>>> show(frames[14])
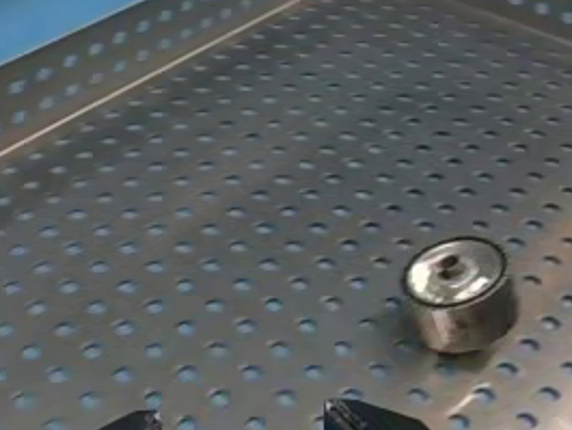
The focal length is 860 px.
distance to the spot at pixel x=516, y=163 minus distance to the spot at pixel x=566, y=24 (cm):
-8
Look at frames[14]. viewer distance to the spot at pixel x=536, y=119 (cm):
42
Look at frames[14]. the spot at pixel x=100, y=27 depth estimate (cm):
40
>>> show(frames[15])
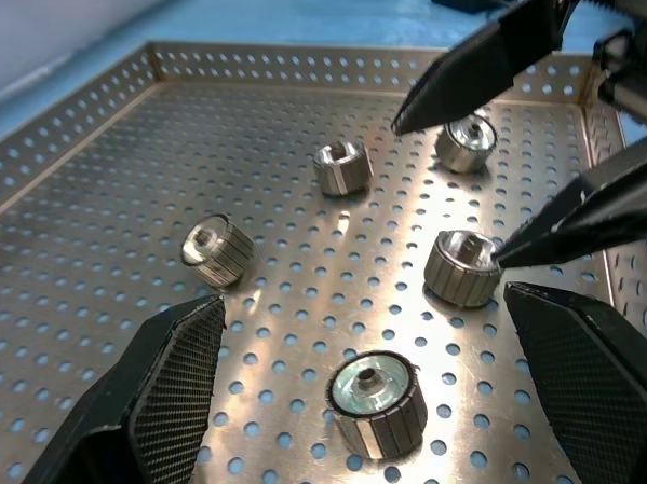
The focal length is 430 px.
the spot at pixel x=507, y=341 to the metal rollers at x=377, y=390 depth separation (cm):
3
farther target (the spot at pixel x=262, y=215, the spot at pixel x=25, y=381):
spot at pixel x=262, y=215
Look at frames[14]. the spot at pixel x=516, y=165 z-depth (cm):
39
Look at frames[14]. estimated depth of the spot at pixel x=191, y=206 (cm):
35
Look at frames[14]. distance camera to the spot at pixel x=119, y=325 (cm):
29
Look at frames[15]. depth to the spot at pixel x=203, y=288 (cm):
23
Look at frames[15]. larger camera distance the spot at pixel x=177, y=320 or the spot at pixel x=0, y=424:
spot at pixel x=0, y=424
